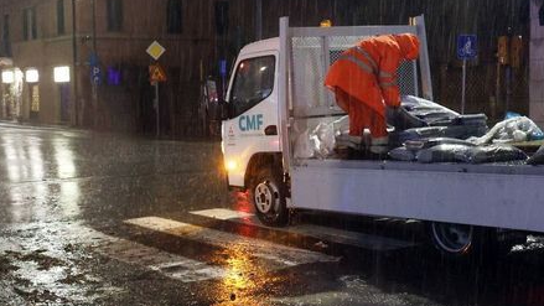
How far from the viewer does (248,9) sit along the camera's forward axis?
5247 centimetres

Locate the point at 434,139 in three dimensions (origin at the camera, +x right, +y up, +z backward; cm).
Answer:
(168, 13, -966)

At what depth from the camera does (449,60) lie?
40335 millimetres

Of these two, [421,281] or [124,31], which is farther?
[124,31]

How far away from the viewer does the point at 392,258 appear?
377 inches

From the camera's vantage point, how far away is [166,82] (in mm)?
48436

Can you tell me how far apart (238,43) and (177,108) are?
607 cm

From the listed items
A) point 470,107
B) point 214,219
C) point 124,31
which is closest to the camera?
point 214,219

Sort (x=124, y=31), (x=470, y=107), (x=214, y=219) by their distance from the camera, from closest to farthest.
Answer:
(x=214, y=219) → (x=470, y=107) → (x=124, y=31)

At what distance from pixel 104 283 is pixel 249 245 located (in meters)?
2.29

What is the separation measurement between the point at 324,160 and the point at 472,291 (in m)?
2.69

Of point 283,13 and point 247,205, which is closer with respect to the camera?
point 247,205

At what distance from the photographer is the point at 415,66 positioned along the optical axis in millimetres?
11751

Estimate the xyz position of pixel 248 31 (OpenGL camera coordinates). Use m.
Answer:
(-1.41, 6.92, -52.06)

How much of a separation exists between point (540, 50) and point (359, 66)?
1840 centimetres

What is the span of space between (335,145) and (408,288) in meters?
2.54

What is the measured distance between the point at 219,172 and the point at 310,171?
9.47 m

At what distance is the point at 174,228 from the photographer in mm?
11577

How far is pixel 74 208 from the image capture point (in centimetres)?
1357

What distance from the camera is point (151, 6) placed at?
50.5 m

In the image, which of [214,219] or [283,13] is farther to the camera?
[283,13]

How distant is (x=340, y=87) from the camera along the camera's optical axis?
10.1m

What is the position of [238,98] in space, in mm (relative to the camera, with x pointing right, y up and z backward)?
(-460, 729, -12147)
